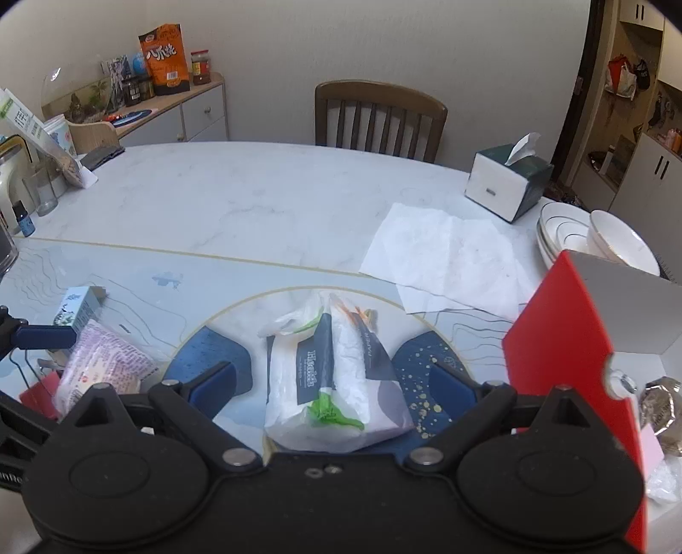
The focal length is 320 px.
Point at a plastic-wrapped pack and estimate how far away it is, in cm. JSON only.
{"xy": [335, 395], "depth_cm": 16.5}
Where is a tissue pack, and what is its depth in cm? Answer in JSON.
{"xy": [505, 189], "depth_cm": 37.1}
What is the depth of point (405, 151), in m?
1.047
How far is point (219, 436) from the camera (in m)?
0.062
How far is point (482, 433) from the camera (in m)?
0.065
